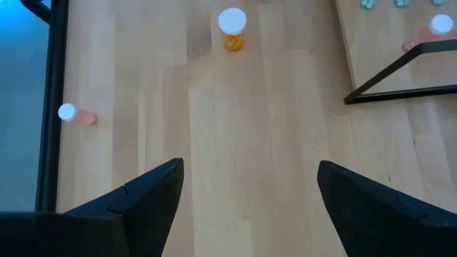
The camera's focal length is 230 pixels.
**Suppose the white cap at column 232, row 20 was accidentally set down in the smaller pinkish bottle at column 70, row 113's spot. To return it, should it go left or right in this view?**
right

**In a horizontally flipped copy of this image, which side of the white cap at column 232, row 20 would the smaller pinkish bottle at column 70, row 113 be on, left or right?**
right

